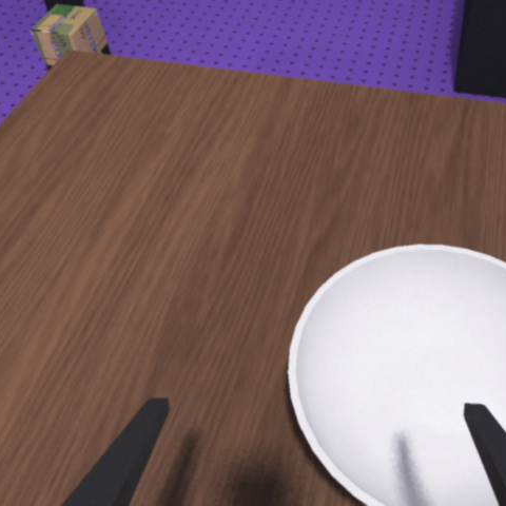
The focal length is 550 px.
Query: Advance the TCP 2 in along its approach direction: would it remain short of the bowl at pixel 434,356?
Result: yes
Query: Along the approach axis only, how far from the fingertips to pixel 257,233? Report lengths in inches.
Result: 7.0
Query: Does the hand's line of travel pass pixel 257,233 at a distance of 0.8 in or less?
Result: no
